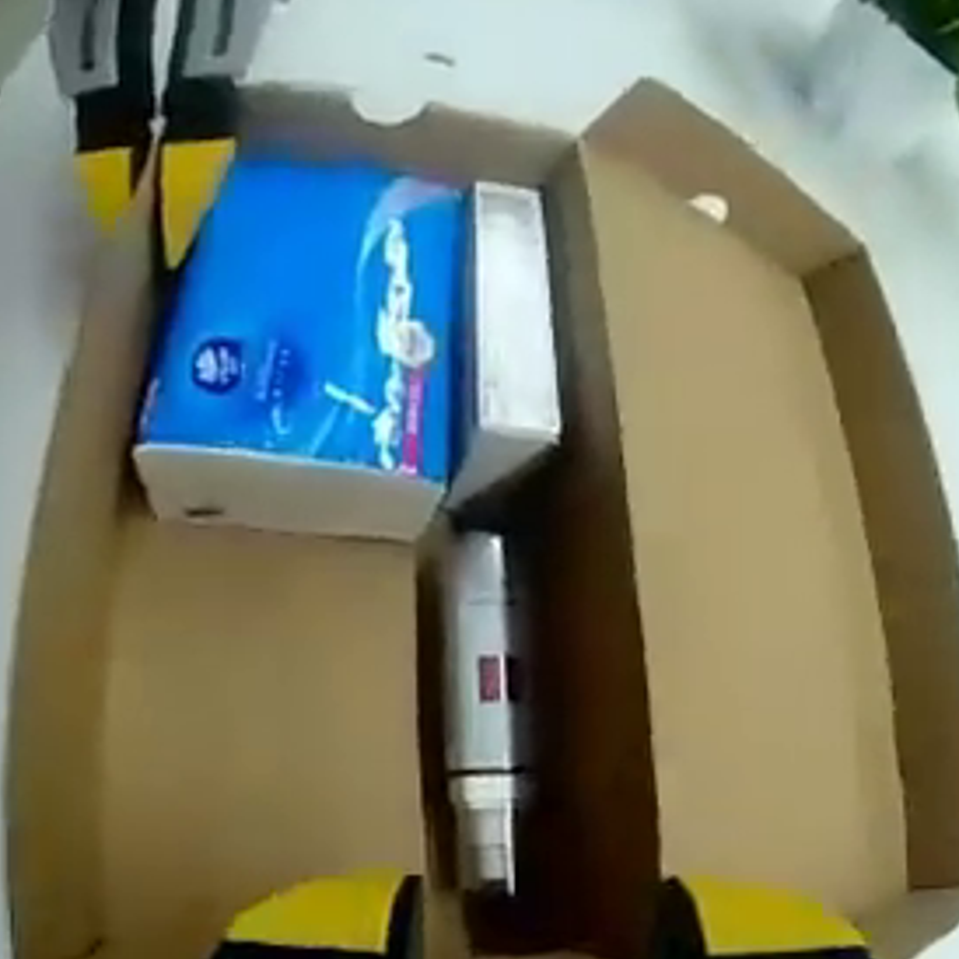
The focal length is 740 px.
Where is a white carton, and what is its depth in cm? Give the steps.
Pixel: (505, 337)
Endpoints: (469, 344), (553, 351)
Size in the image = √((553 - 469)² + (351 - 344)²) = 84 px
Real size ≈ 2.9 cm
Distance = focal length · real size / size in the image = 740 · 2.9 / 84 = 25.5 cm
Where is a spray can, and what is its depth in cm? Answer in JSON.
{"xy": [481, 677], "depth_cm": 23.5}
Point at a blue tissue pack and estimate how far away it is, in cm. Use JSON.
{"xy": [309, 348], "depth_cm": 22.3}
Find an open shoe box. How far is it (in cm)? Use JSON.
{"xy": [390, 715], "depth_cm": 24.9}
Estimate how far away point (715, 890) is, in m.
0.10
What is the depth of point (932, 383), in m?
0.46
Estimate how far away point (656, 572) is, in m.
0.20
